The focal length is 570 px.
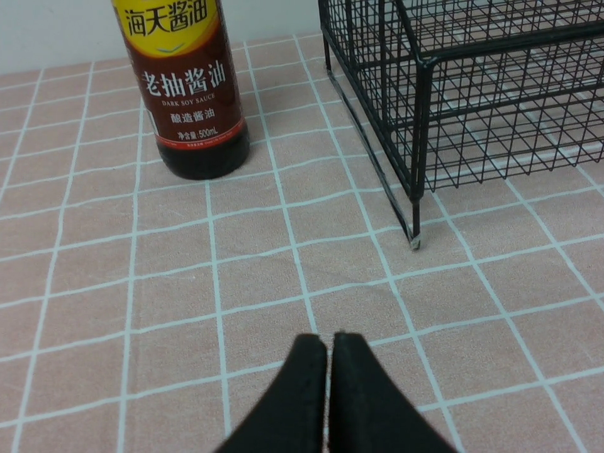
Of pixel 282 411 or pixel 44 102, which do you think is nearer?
pixel 282 411

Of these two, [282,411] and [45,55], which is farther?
[45,55]

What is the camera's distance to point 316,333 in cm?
28.9

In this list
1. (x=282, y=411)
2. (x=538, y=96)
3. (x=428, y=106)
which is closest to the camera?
(x=282, y=411)

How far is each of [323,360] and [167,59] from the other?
0.27 meters

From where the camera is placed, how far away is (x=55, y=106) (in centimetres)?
49.5

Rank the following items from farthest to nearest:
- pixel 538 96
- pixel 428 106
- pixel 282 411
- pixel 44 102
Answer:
pixel 44 102 → pixel 538 96 → pixel 428 106 → pixel 282 411

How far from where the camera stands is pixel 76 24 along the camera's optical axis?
535 mm

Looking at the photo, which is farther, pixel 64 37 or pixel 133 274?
pixel 64 37

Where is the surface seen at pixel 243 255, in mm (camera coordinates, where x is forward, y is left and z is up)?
(336, 35, -17)

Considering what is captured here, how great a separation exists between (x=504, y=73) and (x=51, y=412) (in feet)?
1.27

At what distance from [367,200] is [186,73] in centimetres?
13.4

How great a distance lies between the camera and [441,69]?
1.494 ft

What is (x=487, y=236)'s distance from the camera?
32.9cm

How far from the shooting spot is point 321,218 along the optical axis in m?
0.35

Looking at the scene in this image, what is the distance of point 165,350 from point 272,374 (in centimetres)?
5.8

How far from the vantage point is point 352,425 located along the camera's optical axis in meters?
0.08

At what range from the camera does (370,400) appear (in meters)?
0.09

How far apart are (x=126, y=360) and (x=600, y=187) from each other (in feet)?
0.97

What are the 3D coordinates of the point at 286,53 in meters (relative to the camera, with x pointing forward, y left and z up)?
(0.522, 0.014, 0.158)

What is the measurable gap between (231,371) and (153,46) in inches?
7.26

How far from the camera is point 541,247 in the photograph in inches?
12.53

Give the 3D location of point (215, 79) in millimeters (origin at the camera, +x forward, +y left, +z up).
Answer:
(351, 53, 90)
